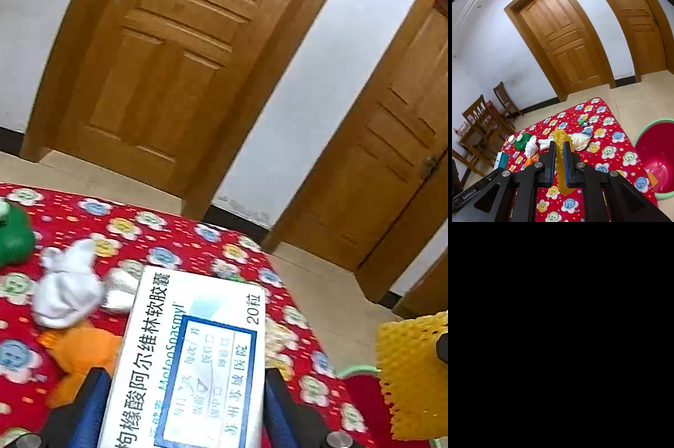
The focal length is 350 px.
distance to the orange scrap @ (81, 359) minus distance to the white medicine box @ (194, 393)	9.2 centimeters
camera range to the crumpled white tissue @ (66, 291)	22.4 centimeters
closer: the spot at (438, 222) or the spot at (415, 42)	The spot at (415, 42)
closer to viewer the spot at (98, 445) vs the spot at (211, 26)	The spot at (98, 445)
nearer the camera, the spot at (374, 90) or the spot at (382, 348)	The spot at (382, 348)
